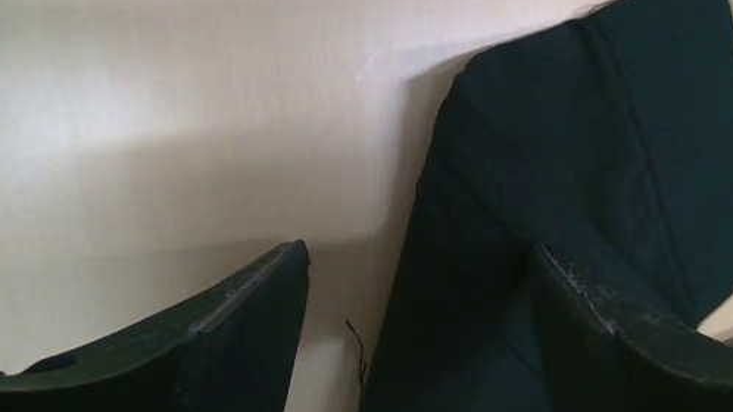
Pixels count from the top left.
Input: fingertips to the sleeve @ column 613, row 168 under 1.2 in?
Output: nope
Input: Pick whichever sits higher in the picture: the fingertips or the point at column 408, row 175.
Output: the point at column 408, row 175
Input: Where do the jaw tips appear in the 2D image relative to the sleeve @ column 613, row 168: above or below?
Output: below
